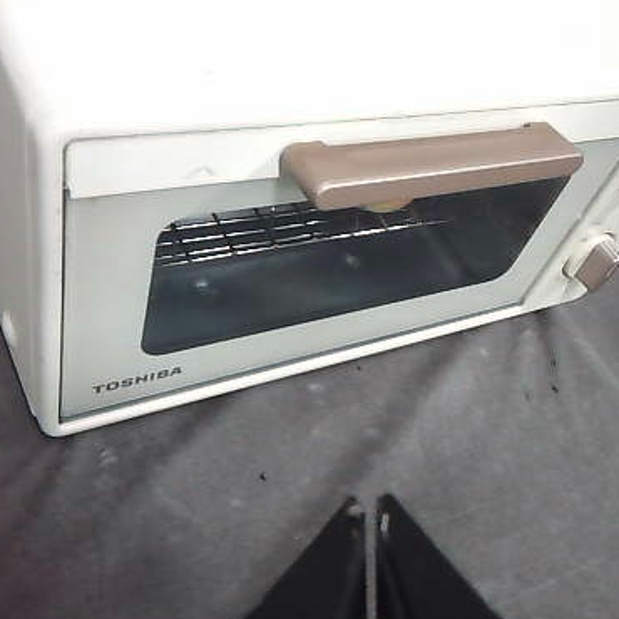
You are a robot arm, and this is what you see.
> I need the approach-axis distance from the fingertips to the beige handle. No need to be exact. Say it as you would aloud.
One hundred sixty-four millimetres.
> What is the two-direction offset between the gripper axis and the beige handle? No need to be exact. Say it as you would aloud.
Right: three millimetres; up: thirty millimetres.
